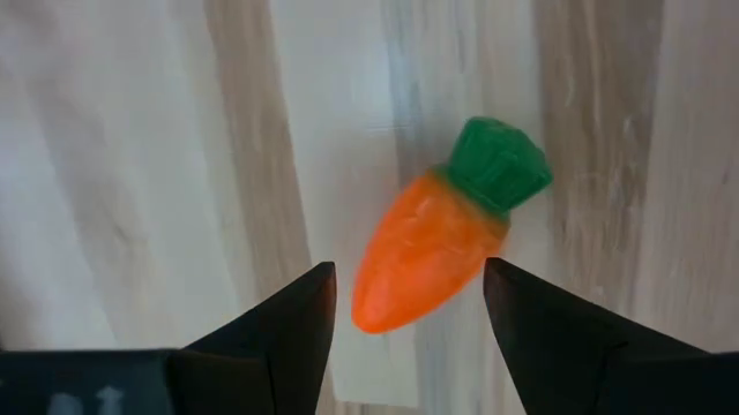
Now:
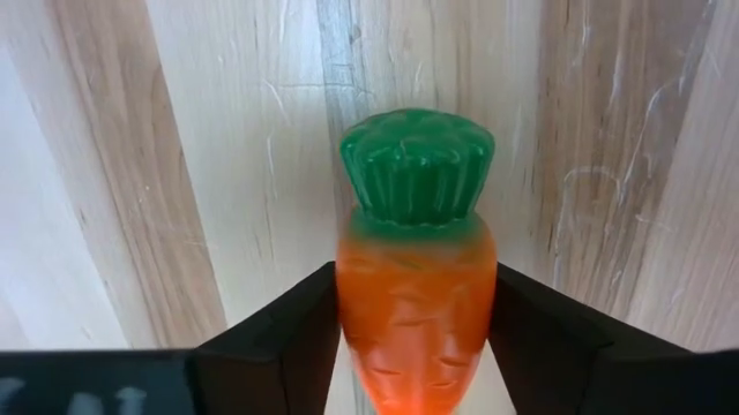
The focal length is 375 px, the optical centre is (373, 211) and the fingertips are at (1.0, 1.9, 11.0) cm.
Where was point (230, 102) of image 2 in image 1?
[330, 140]
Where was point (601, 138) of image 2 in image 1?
[592, 152]
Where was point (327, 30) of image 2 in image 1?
[395, 90]
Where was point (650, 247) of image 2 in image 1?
[644, 235]
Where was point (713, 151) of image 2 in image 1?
[677, 159]
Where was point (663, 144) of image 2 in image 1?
[639, 155]
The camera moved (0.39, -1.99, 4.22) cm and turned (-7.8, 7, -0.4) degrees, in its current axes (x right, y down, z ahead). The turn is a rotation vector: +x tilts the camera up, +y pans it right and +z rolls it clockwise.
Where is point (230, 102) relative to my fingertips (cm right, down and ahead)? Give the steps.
In image 1: (330, 140)
Lens distortion: small
Corrected for the turn = (330, 140) rotated by (7.8, -7, 0.4) degrees = (281, 83)
Shift in x = 281 - 230 = 51 px
Pixels from centre = 281 - 373 = -92 px
Depth = (focal length · move right - pixels from centre · move ahead) / shift = (375 · 0.39 - (-92) · 4.22) / 51 = (146.25 - (-388.24)) / 51 = 534.49 / 51 = 10.5 cm
Right of the camera = (x - centre x) · depth / focal length = (230 - 373) · 10.5 / 375 = -4.0 cm
Down from the camera = (y - centre y) · depth / focal length = (102 - 211) · 10.5 / 375 = -3.1 cm
From the fingertips = (right, down, depth) - fingertips = (-4.0, -3.1, 10.5) - (1.0, 1.9, 11.0) = (-5.0, -5.0, -0.5) cm
Between the fingers? no
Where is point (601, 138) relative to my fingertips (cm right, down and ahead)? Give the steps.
In image 1: (592, 152)
Lens distortion: small
Corrected for the turn = (592, 152) rotated by (7.8, -7, 0.4) degrees = (540, 105)
Shift in x = 540 - 601 = -61 px
Pixels from centre = 540 - 373 = 167 px
Depth = (focal length · move right - pixels from centre · move ahead) / shift = (375 · 0.39 - 167 · 4.22) / (-61) = (146.25 - 704.74) / (-61) = -558.49 / (-61) = 9.2 cm
Right of the camera = (x - centre x) · depth / focal length = (601 - 373) · 9.2 / 375 = 5.6 cm
Down from the camera = (y - centre y) · depth / focal length = (138 - 211) · 9.2 / 375 = -1.8 cm
From the fingertips = (right, down, depth) - fingertips = (5.6, -1.8, 9.2) - (1.0, 1.9, 11.0) = (4.6, -3.7, -1.8) cm
Between the fingers? no
